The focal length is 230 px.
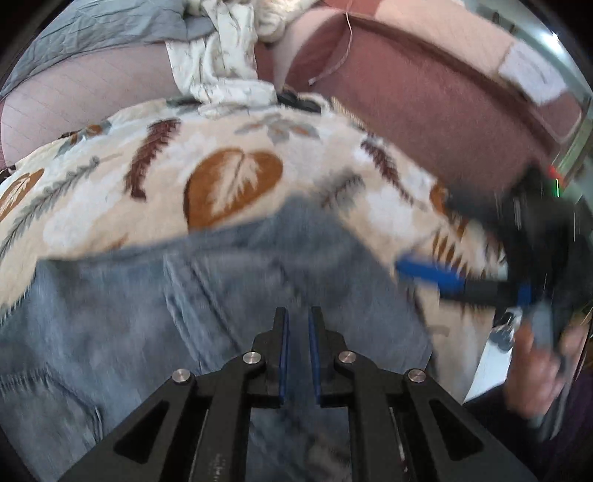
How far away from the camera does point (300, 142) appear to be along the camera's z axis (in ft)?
1.149

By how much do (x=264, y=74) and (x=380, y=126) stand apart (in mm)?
348

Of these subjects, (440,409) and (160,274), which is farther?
(160,274)

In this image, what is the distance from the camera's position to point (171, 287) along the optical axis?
0.442ft

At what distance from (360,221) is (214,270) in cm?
18.5

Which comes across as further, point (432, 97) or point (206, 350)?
point (432, 97)

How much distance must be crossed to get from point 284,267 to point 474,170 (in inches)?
21.69

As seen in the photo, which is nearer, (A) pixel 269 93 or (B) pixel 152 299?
(B) pixel 152 299

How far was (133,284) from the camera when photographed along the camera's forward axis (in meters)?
0.128

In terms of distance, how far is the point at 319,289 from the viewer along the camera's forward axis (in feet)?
0.536

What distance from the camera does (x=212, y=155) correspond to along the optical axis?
26.6cm

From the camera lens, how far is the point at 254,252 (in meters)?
0.173

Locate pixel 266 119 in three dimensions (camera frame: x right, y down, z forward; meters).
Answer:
(-0.056, -0.261, 0.377)

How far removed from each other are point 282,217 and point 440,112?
54.5cm

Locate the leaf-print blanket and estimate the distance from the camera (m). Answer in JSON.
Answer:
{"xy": [241, 178], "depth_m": 0.253}

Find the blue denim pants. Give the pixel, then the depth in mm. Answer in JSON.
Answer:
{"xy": [185, 315], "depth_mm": 126}

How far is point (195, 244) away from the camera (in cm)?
16.7

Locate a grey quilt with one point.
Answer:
(92, 26)

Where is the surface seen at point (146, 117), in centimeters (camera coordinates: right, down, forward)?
(-27.6, -25.4, 29.3)

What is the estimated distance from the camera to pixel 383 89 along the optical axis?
1.551 feet
